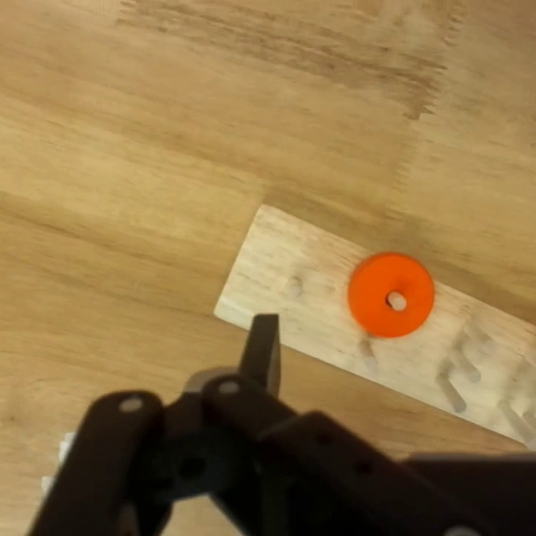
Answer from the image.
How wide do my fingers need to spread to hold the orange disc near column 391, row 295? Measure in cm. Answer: I'd put it at 3.9 centimetres.
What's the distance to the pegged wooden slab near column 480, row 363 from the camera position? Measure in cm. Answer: Estimated at 26.1 centimetres.
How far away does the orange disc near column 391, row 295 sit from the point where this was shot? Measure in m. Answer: 0.244 metres.
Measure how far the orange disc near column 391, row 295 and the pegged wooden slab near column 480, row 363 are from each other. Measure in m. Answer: Approximately 0.059 metres.
